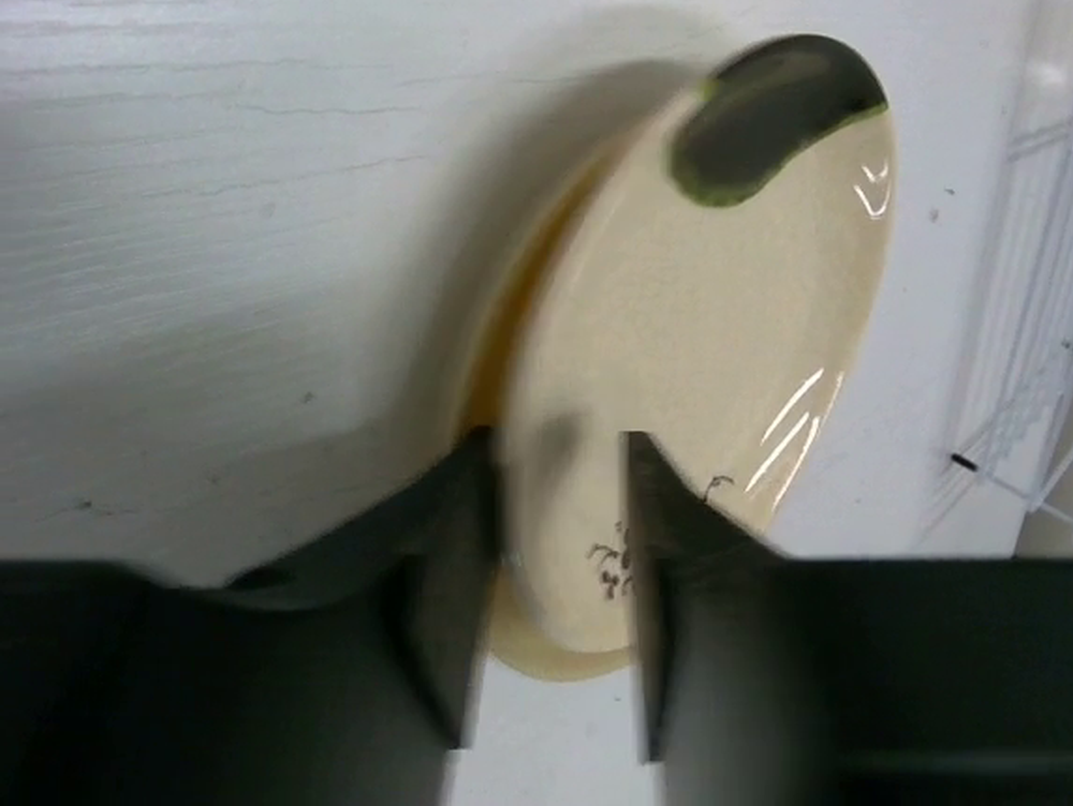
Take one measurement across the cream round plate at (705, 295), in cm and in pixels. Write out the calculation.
Physical size ≈ 15.1 cm
Edges: (549, 636), (827, 40)
Apparent size = √((827 − 549)² + (636 − 40)²) = 658 px
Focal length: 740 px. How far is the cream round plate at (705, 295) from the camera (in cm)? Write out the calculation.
Depth = focal length × physical size / apparent size = 740 × 15.1 / 658 = 17.0 cm
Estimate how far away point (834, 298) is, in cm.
22.2
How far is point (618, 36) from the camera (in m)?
0.159
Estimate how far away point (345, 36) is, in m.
0.117
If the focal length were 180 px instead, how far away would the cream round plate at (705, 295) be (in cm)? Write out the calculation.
Depth = focal length × physical size / apparent size = 180 × 15.1 / 658 = 4.1 cm
